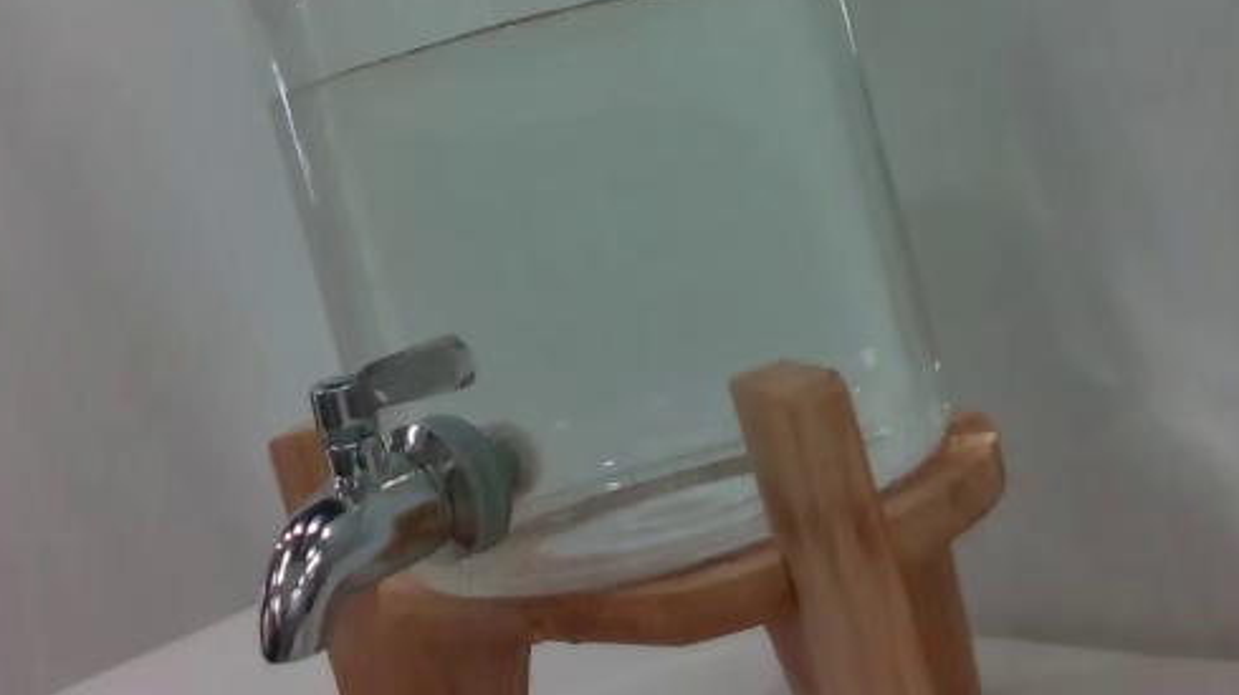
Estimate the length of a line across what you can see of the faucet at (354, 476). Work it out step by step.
Actual size: about 4.4 cm
Endpoints: (314, 385), (397, 572)
Size in the image = sqrt((397 - 314)^2 + (572 - 385)^2) = 205 px
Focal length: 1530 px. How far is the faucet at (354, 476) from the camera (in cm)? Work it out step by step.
Depth = focal length * actual size / size in the image = 1530 * 4.4 / 205 = 32.8 cm
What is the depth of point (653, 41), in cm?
34.1
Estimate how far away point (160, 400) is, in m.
0.867
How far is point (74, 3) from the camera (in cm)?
85.1
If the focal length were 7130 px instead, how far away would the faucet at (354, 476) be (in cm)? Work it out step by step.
Depth = focal length * actual size / size in the image = 7130 * 4.4 / 205 = 153.0 cm
